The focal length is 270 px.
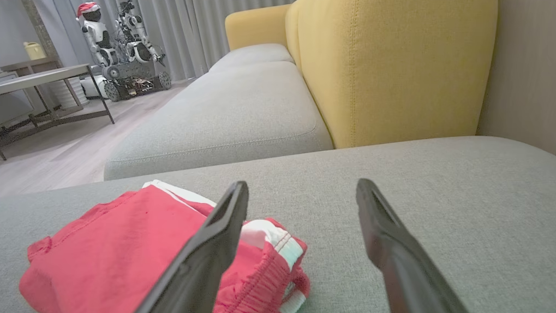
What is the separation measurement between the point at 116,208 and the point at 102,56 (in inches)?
145.14

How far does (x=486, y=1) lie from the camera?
0.449 metres

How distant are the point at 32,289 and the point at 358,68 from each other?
53.9 centimetres

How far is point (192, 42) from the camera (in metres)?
3.569

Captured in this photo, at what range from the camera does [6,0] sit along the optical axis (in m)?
2.680

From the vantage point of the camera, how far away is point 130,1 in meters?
3.141

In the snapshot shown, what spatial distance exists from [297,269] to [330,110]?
52.9cm

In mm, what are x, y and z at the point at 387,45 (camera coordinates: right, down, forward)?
(199, -203, 482)

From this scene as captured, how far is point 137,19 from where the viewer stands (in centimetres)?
313.8

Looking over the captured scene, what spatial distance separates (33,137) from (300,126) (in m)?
2.605

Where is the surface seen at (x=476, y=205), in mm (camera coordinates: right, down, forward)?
(209, 52, 264)

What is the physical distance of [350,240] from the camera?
0.246m

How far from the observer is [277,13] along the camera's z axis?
2617 mm

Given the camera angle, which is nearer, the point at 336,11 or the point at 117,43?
the point at 336,11

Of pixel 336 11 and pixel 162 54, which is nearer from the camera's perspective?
pixel 336 11

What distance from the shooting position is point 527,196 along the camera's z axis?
26.6cm

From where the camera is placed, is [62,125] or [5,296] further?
[62,125]
